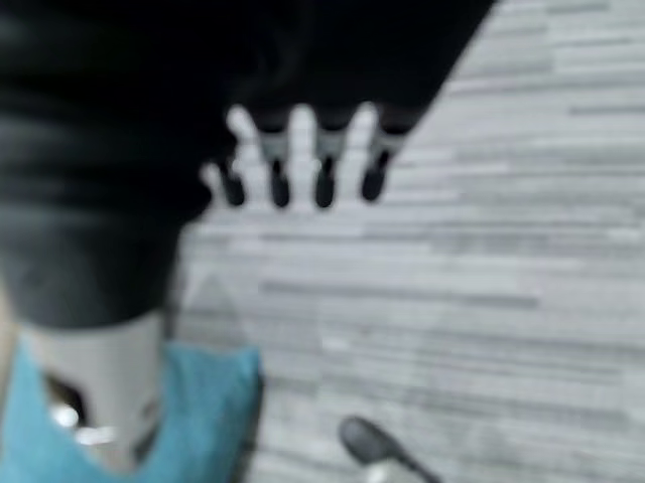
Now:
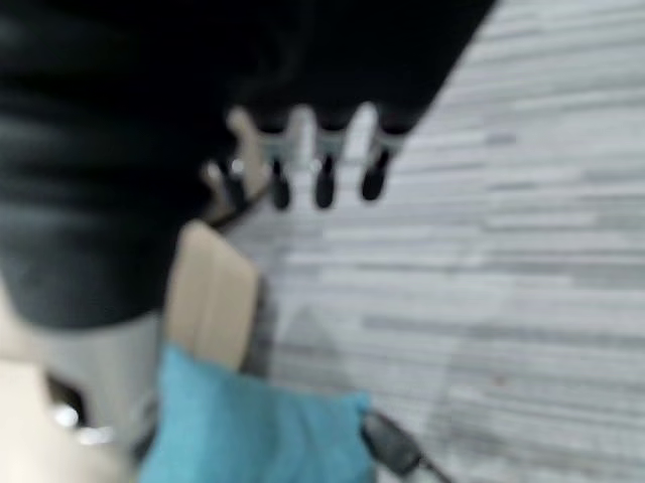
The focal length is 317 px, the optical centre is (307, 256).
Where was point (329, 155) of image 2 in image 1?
on the gripper
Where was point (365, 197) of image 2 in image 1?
on the gripper
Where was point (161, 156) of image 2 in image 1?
on the gripper
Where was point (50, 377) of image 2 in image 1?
on the gripper
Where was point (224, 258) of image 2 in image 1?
hidden
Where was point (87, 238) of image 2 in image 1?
on the gripper
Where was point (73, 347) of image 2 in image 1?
on the gripper
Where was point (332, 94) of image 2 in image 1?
on the gripper
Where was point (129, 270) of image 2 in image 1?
on the gripper
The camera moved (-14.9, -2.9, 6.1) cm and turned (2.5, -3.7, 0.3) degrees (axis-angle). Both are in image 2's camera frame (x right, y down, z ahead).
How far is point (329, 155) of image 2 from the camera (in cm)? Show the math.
In image 1: it moves with the camera, so can't triangulate
Depth ≈ 13.9 cm
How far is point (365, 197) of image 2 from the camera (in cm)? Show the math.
In image 1: it moves with the camera, so can't triangulate
Depth ≈ 16.3 cm
